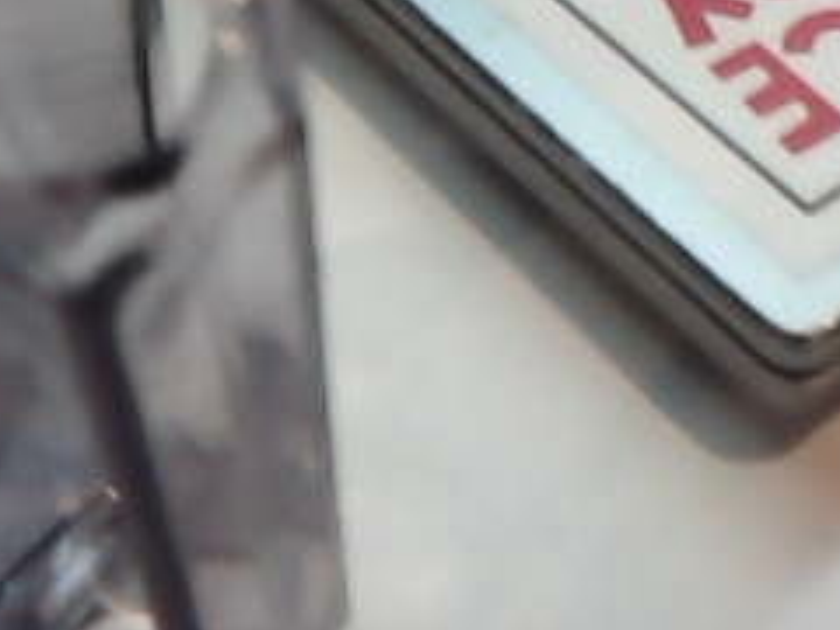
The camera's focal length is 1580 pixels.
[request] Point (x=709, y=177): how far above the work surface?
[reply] around 20 millimeters
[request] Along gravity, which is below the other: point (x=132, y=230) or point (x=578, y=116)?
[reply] point (x=578, y=116)
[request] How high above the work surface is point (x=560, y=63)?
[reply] around 20 millimeters
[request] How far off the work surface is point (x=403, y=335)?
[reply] around 0 millimeters
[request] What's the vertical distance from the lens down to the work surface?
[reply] around 150 millimeters
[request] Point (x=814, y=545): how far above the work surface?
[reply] around 0 millimeters
